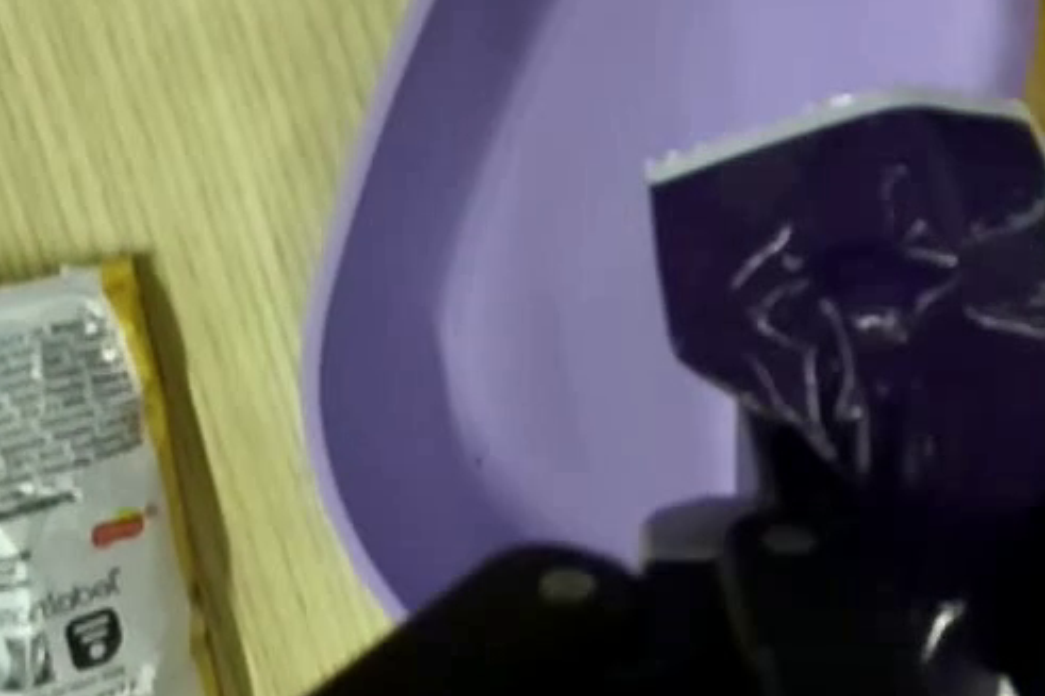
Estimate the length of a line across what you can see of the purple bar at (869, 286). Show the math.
True size ≈ 3.5 cm
Opposite edges: (846, 114), (899, 504)
Size in the image = √((899 - 846)² + (504 - 114)²) = 394 px
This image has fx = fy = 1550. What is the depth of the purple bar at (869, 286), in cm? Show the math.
Distance from the camera = focal length × true size / size in the image = 1550 × 3.5 / 394 = 13.8 cm
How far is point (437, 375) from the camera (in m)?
0.275
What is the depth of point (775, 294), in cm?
14.1
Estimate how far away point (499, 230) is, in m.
0.268
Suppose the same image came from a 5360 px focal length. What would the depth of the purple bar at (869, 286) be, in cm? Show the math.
Distance from the camera = focal length × true size / size in the image = 5360 × 3.5 / 394 = 47.6 cm
